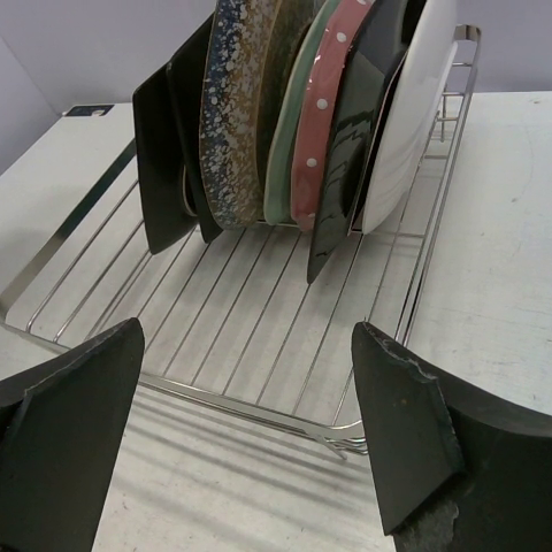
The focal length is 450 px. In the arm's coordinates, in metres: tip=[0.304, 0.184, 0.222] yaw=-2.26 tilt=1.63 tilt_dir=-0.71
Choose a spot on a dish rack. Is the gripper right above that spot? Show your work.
Dish rack: pixel (247, 342)
Spot straight below the gripper: (346, 512)
Offset right in the image ≈ -0.069 m
Offset up in the image ≈ 0.145 m
Image right, in the arm's axes = (cos(yaw), sin(yaw)) = (cos(-2.26), sin(-2.26)) = (-0.636, -0.772)
Image up, in the arm's axes = (-sin(yaw), cos(yaw)) = (0.772, -0.636)
Move = offset right * image right + offset up * image up = -0.069 * (-0.636, -0.772) + 0.145 * (0.772, -0.636) = (0.156, -0.039) m
Target = tip + move = (0.304, 0.184) + (0.156, -0.039) = (0.460, 0.145) m
Length of the move = sqrt(0.156^2 + (-0.039)^2) = 0.161 m
Lined up (within 0.02 m)? 0.161 >= 0.02, so no
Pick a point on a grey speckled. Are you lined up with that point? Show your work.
Grey speckled: pixel (243, 23)
Spot straight below the gripper: (346, 512)
Offset right in the image ≈ 0.003 m
Offset up in the image ≈ 0.197 m
Image right, in the arm's axes = (cos(yaw), sin(yaw)) = (cos(-2.26), sin(-2.26)) = (-0.636, -0.772)
Image up, in the arm's axes = (-sin(yaw), cos(yaw)) = (0.772, -0.636)
Move = offset right * image right + offset up * image up = 0.003 * (-0.636, -0.772) + 0.197 * (0.772, -0.636) = (0.150, -0.128) m
Target = tip + move = (0.304, 0.184) + (0.150, -0.128) = (0.454, 0.056) m
Length of the move = sqrt(0.150^2 + (-0.128)^2) = 0.197 m
Lined up (within 0.02 m)? 0.197 >= 0.02, so no
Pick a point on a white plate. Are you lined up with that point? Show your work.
White plate: pixel (429, 60)
Spot straight below the gripper: (346, 512)
Offset right in the image ≈ 0.110 m
Offset up in the image ≈ 0.211 m
Image right, in the arm's axes = (cos(yaw), sin(yaw)) = (cos(-2.26), sin(-2.26)) = (-0.636, -0.772)
Image up, in the arm's axes = (-sin(yaw), cos(yaw)) = (0.772, -0.636)
Move = offset right * image right + offset up * image up = 0.110 * (-0.636, -0.772) + 0.211 * (0.772, -0.636) = (0.093, -0.219) m
Target = tip + move = (0.304, 0.184) + (0.093, -0.219) = (0.397, -0.035) m
Length of the move = sqrt(0.093^2 + (-0.219)^2) = 0.238 m
Lined up (within 0.02 m)? 0.238 >= 0.02, so no
